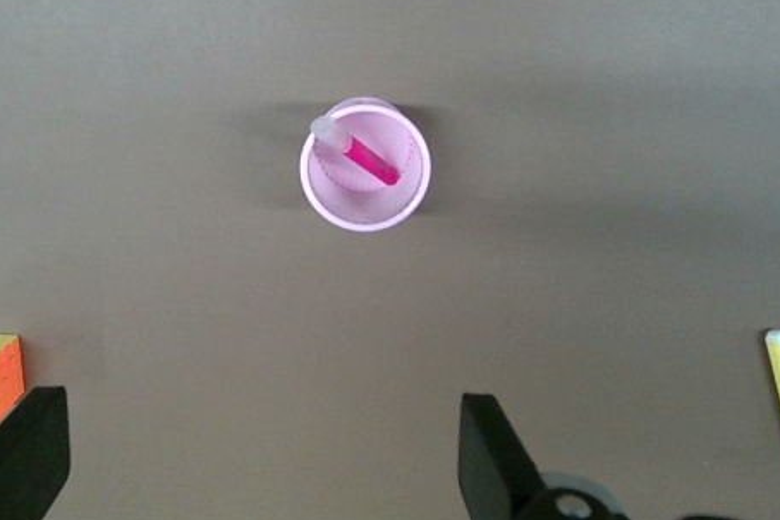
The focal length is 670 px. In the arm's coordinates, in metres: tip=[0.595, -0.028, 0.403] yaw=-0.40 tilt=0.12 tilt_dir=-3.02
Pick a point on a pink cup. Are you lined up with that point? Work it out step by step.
Pink cup: at (344, 191)
Where the gripper would land: (341, 185)
Gap right in the picture ~ 0.002 m
Gap up in the picture ~ -0.005 m
Picture right, in the arm's axes = (cos(yaw), sin(yaw)) = (cos(-0.40), sin(-0.40)) = (0.921, -0.389)
Picture up, in the arm's axes = (-sin(yaw), cos(yaw)) = (0.389, 0.921)
Move = gap right * picture right + gap up * picture up = 0.002 * (0.921, -0.389) + (-0.005) * (0.389, 0.921) = (0.000, -0.005) m
Goal = tip + move = (0.595, -0.028) + (0.000, -0.005) = (0.595, -0.033) m
Distance to move = sqrt(0.000**2 + (-0.005)**2) = 0.005 m
Lined up (within 0.02 m)? 0.005 < 0.02, so yes
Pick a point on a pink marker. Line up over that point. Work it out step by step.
Pink marker: at (329, 131)
Where the gripper would land: (341, 185)
Gap right in the picture ~ -0.003 m
Gap up in the picture ~ 0.053 m
Picture right, in the arm's axes = (cos(yaw), sin(yaw)) = (cos(-0.40), sin(-0.40)) = (0.921, -0.389)
Picture up, in the arm's axes = (-sin(yaw), cos(yaw)) = (0.389, 0.921)
Move = gap right * picture right + gap up * picture up = -0.003 * (0.921, -0.389) + 0.053 * (0.389, 0.921) = (0.018, 0.050) m
Goal = tip + move = (0.595, -0.028) + (0.018, 0.050) = (0.613, 0.022) m
Distance to move = sqrt(0.018**2 + 0.050**2) = 0.053 m
Lined up already (within 0.02 m)? 0.053 >= 0.02, so no
